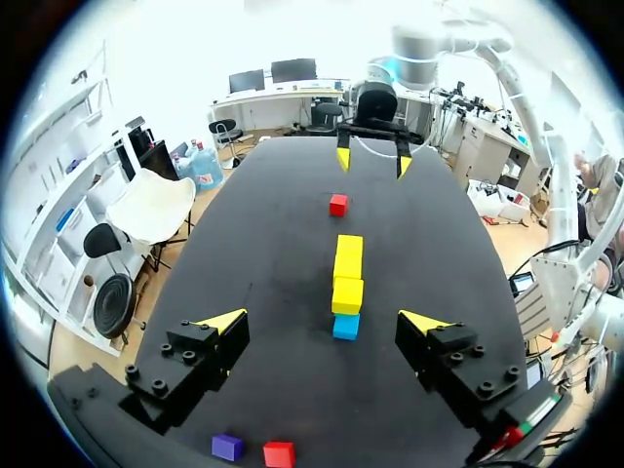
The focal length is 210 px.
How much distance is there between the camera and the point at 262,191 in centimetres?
48.1

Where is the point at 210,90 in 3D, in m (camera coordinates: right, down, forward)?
(-1.572, -2.093, 2.012)

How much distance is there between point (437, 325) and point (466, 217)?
45.3 cm

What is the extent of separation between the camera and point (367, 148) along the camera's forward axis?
0.64 metres

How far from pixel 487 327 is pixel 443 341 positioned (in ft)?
1.02

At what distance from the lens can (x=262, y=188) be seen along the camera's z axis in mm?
488

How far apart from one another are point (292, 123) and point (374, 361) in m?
3.38

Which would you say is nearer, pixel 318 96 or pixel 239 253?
pixel 239 253

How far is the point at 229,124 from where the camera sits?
1.73 m

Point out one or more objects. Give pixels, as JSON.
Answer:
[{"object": "purple cube", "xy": [227, 447]}, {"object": "red cube", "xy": [278, 452]}]

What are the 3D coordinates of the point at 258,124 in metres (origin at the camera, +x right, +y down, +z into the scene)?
(-1.052, -1.915, 2.953)

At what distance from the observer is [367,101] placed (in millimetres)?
288

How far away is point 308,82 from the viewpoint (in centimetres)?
220.8

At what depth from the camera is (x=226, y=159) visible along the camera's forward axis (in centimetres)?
232.3

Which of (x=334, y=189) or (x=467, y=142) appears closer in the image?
(x=334, y=189)

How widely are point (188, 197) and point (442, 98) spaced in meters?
2.83

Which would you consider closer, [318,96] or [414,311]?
[414,311]

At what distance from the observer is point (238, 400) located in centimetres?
19.1
